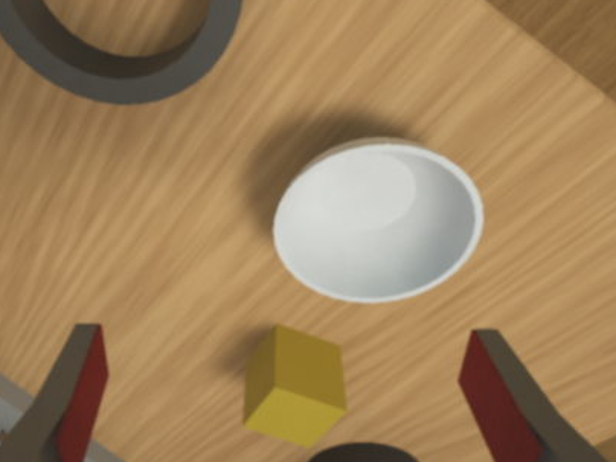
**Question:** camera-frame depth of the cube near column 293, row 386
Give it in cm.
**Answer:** 29.9 cm

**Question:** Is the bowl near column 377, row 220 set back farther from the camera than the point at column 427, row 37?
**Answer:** yep

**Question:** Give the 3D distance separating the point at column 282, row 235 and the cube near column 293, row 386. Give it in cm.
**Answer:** 10.0 cm

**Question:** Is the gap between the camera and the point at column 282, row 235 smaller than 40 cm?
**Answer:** yep

